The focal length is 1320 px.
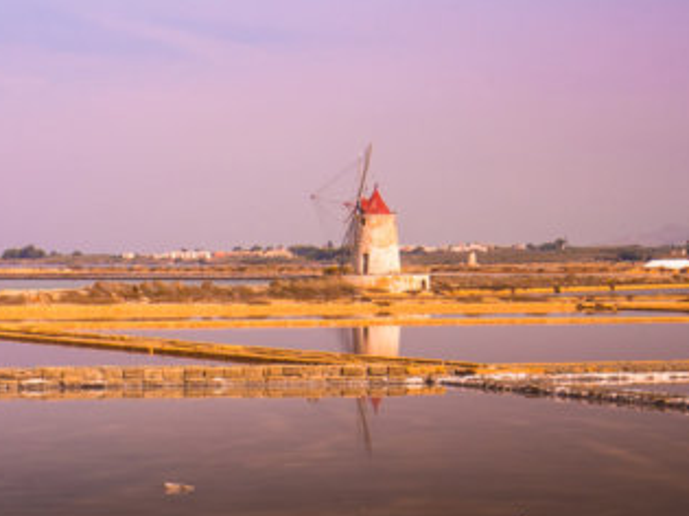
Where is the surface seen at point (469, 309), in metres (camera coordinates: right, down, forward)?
(4.11, 1.71, 44.34)

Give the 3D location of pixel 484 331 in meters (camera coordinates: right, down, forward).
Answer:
(3.62, 1.91, 34.74)

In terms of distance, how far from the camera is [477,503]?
11782mm

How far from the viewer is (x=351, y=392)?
20.2 meters

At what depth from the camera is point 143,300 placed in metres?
50.4

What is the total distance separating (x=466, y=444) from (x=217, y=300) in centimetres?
3581

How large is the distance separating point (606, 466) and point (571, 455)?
2.34 ft

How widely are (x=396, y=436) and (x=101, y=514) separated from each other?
17.4 feet

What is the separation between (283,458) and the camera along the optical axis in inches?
558

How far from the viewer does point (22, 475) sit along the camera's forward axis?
42.6 ft

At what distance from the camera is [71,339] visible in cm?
2936

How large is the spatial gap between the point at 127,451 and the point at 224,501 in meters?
3.00

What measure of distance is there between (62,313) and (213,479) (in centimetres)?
2907

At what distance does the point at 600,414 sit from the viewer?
18002mm

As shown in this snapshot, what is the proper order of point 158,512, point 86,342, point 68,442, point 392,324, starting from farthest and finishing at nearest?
point 392,324
point 86,342
point 68,442
point 158,512

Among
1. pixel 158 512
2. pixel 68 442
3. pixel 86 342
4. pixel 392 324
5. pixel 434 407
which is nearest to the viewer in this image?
pixel 158 512

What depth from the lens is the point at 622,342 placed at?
31282mm

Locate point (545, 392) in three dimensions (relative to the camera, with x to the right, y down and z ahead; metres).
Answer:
(3.01, 2.02, 20.15)

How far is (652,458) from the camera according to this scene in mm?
14362

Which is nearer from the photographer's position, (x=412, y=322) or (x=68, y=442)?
(x=68, y=442)

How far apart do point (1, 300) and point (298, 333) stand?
67.7 ft

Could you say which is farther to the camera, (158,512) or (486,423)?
(486,423)

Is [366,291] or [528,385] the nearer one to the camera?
[528,385]
